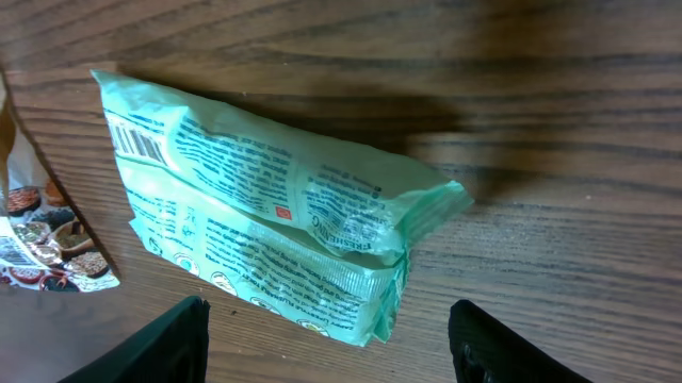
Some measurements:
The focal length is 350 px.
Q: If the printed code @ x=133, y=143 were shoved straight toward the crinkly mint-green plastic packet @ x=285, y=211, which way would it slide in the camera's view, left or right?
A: right
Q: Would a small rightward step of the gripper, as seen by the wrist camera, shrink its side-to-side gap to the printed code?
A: no
